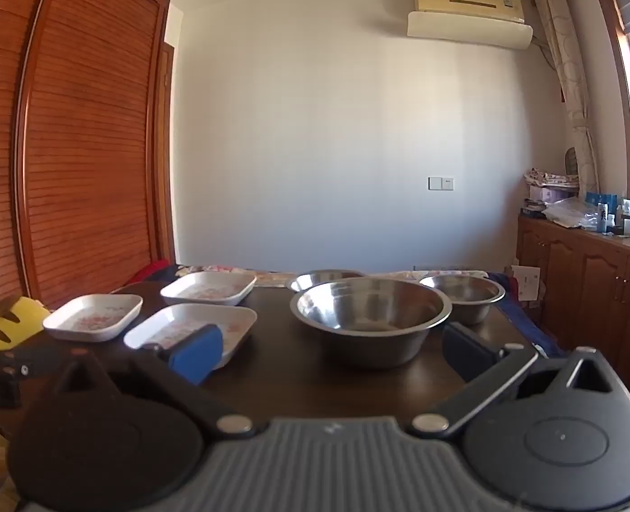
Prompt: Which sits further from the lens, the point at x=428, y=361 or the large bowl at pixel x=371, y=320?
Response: The large bowl at pixel x=371, y=320.

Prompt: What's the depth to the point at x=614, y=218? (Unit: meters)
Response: Approximately 1.155 meters.

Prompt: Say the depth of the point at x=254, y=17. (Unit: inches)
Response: Approximately 78.9 inches.

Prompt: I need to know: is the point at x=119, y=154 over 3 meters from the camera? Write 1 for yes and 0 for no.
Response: 0

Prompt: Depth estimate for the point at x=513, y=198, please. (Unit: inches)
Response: Approximately 77.3 inches.

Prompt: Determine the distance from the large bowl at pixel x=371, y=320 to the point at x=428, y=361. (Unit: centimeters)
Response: Approximately 9.2 centimeters.

